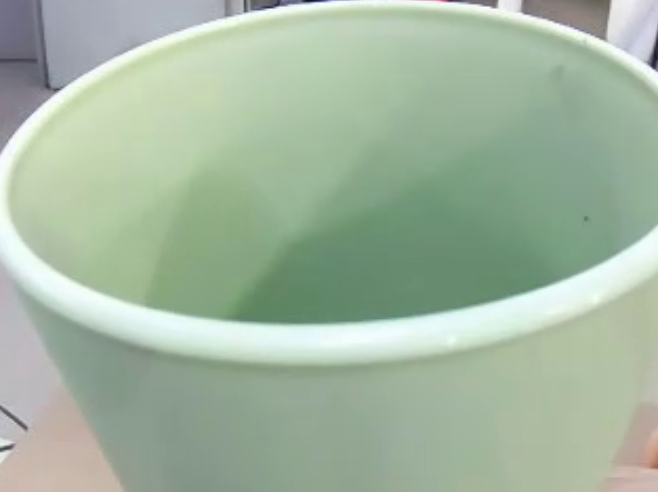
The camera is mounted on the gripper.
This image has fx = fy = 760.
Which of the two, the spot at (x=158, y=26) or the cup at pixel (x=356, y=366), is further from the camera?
the spot at (x=158, y=26)
